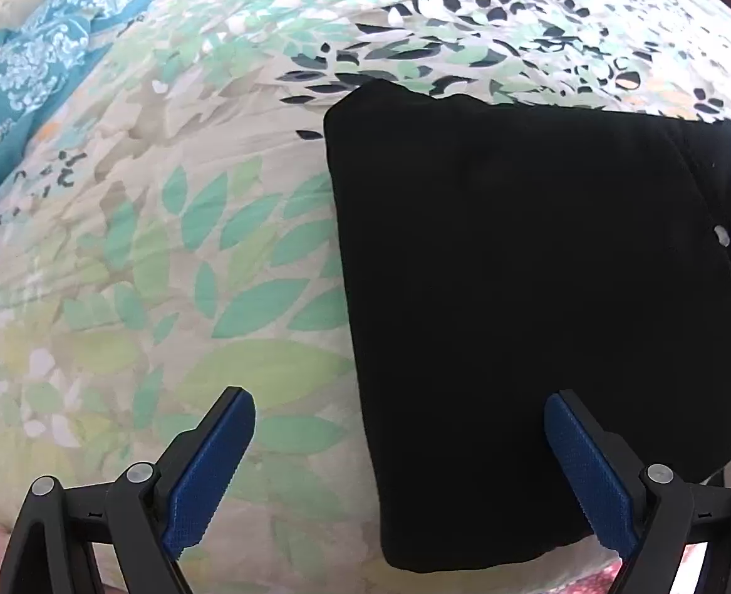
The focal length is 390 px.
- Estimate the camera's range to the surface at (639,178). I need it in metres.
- around 0.152 metres
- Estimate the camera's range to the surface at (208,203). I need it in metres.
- around 0.248 metres
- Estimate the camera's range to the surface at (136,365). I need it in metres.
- around 0.199 metres
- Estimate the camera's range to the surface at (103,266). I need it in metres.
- around 0.237 metres
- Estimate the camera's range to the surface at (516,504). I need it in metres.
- around 0.111 metres
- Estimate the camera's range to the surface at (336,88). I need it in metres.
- around 0.302 metres
